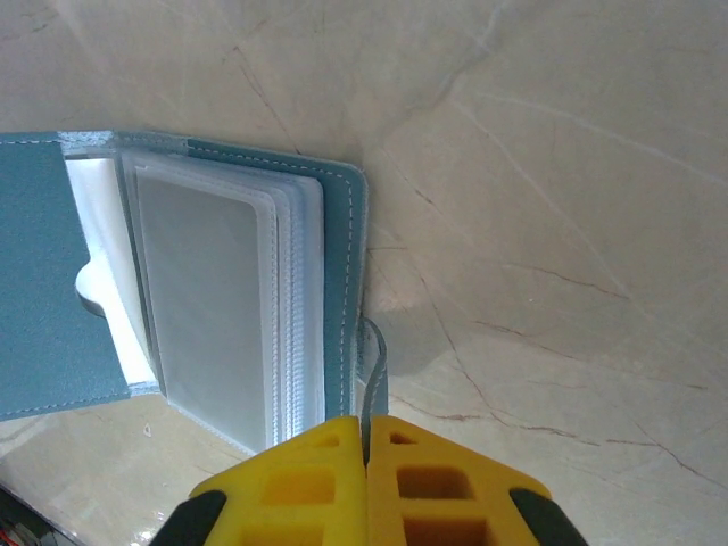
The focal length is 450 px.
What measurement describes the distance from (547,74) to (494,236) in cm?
3.3

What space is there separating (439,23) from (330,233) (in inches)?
2.07

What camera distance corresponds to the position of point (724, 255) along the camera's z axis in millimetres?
80

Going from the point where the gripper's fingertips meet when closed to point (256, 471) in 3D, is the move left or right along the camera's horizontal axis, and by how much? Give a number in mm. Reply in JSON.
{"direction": "left", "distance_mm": 17}

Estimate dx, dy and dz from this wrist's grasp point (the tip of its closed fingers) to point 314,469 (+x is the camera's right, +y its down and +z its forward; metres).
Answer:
(-0.009, -0.004, -0.022)

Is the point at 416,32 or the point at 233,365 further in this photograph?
the point at 233,365

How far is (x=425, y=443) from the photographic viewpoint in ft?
0.25

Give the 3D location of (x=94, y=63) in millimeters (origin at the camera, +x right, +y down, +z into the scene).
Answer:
(-81, -65, 136)

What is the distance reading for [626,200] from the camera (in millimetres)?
84

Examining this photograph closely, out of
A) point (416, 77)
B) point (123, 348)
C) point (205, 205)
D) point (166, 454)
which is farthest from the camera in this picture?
point (166, 454)

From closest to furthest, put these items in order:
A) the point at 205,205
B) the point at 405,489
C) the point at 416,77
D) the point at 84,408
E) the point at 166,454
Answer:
the point at 405,489, the point at 416,77, the point at 205,205, the point at 166,454, the point at 84,408

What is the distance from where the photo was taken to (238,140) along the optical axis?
0.398 ft

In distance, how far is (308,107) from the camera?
0.11m

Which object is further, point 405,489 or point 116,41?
point 116,41

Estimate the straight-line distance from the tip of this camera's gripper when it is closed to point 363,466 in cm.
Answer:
2.3

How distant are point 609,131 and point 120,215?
138 millimetres

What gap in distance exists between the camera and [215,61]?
0.12 metres

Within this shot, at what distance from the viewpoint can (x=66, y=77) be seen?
5.68 inches

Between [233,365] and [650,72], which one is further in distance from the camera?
[233,365]

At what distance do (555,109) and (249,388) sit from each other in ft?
0.35

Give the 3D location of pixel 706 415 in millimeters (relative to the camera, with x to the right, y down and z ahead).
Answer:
(72, 29, 92)

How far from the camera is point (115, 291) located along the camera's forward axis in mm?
155

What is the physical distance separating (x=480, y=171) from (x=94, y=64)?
122 millimetres

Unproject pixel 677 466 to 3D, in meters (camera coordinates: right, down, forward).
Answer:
(0.071, 0.043, 0.099)

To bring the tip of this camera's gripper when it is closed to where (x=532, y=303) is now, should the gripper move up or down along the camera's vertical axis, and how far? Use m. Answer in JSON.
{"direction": "up", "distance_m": 0.029}

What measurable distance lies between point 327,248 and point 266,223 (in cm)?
1.7

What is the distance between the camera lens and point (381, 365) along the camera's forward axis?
4.79 inches
